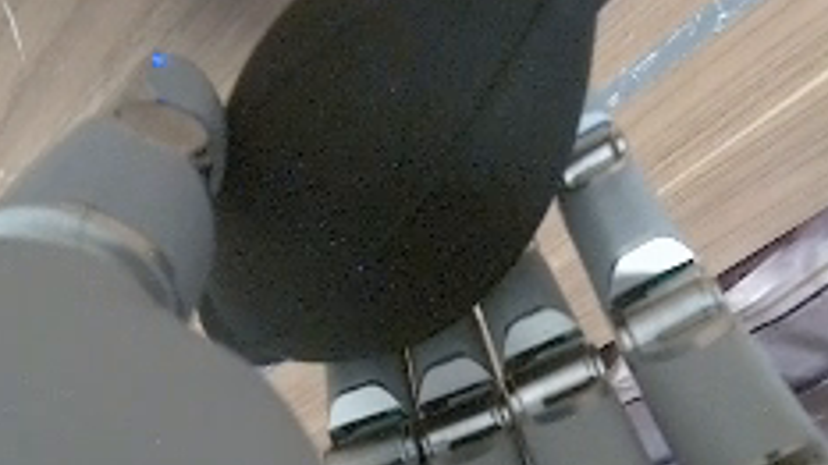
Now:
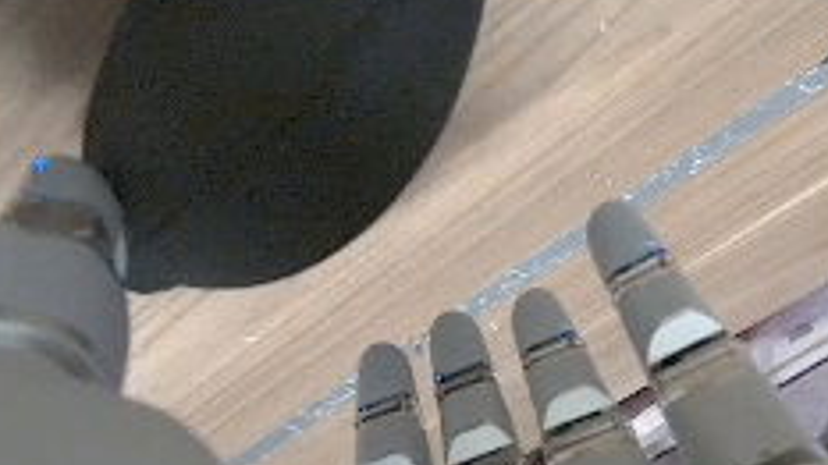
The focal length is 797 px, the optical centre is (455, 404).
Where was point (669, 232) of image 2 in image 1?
[699, 104]
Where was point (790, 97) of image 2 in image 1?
out of view
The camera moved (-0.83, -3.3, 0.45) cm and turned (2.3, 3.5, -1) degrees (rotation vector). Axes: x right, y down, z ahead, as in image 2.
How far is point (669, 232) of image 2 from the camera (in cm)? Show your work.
Same point in image 1: (699, 104)
Lens distortion: small, but non-square pixels can throw off triangulation
Depth ~ 33.7 cm
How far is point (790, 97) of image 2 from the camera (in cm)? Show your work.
Same point in image 1: out of view, so can't triangulate
Depth ~ 27.3 cm
